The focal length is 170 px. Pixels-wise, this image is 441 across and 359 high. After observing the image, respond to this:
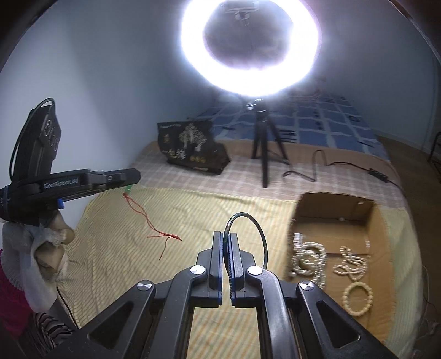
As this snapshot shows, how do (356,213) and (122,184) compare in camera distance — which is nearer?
(122,184)

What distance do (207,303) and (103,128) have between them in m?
0.67

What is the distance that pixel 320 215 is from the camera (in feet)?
0.94

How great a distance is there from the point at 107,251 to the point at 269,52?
0.57m

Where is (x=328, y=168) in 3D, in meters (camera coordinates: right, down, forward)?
(0.293, -0.064, 0.395)

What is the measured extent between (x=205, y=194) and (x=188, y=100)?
75.7 centimetres

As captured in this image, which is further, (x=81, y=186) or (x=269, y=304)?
(x=81, y=186)

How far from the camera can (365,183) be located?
12.79 inches

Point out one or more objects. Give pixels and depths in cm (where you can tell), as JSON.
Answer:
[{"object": "thin bangle", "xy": [256, 224]}, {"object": "tripod", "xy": [264, 143], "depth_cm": 37.1}, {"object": "beaded bracelet", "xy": [356, 299]}, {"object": "cardboard box", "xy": [366, 217], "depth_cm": 24.0}]

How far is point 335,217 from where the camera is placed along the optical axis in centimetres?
27.7

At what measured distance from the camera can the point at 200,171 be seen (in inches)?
19.41

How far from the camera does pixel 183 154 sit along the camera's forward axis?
48.7 centimetres

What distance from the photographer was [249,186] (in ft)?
1.35

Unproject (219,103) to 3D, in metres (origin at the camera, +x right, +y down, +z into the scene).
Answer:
(-0.016, -0.636, 1.102)

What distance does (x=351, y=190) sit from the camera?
0.33 metres

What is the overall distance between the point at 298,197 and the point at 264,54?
31.0 cm

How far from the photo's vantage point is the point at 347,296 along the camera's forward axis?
0.567 feet

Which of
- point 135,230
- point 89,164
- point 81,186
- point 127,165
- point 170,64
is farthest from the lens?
point 170,64
